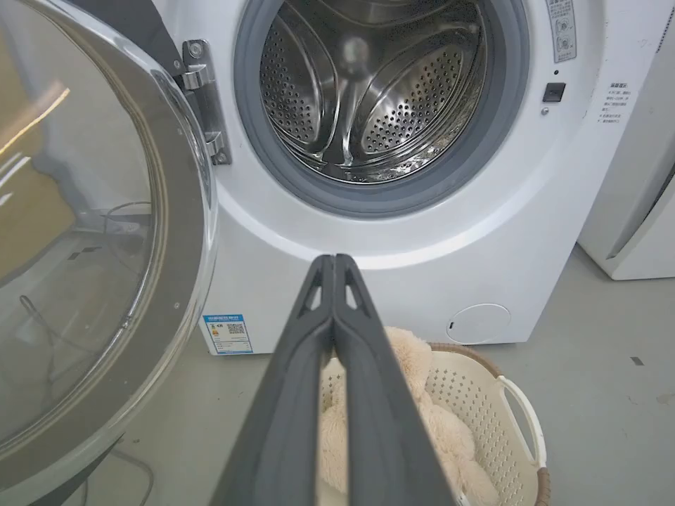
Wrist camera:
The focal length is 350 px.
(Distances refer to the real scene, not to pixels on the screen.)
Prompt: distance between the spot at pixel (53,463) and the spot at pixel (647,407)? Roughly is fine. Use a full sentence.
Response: The real-world distance between the spot at pixel (53,463) and the spot at pixel (647,407) is approximately 0.81 m.

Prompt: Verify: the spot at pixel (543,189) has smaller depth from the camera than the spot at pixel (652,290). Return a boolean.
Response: True

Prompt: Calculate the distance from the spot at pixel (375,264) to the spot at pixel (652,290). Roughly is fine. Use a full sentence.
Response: Between the spot at pixel (375,264) and the spot at pixel (652,290), the distance is 0.73 m.

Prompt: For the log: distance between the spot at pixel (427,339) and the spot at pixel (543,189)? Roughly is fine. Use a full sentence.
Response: The distance separating the spot at pixel (427,339) and the spot at pixel (543,189) is roughly 0.33 m.

